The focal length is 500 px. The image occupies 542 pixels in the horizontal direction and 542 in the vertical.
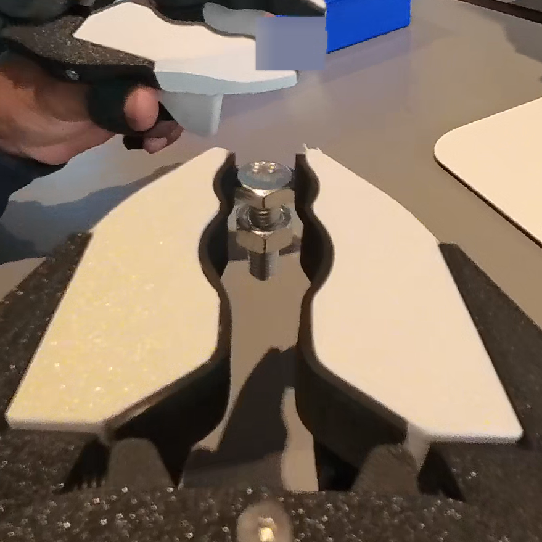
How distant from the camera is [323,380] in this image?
0.242ft

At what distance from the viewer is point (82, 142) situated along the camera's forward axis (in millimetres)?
274

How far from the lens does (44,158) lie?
0.945ft

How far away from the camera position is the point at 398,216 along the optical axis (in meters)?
0.10

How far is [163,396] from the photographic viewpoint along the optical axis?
7.0 centimetres

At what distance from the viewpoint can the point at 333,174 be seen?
0.372 ft

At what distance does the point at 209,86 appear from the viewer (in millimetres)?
187

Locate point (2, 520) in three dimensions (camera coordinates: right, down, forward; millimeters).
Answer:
(-29, 26, 59)

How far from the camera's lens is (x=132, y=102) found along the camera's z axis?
7.90 inches

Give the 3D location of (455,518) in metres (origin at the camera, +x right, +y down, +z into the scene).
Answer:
(0.019, 0.025, 0.058)

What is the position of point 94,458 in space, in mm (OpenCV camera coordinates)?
(-22, 22, 67)

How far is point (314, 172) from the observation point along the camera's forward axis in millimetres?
114
